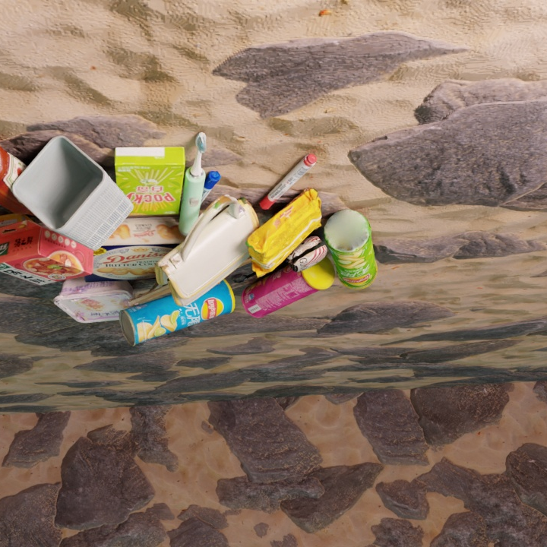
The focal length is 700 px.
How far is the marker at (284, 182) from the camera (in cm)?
94.0
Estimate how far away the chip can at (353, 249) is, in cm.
114.1
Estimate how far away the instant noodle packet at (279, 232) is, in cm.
100.6
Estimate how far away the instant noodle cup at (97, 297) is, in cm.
130.4
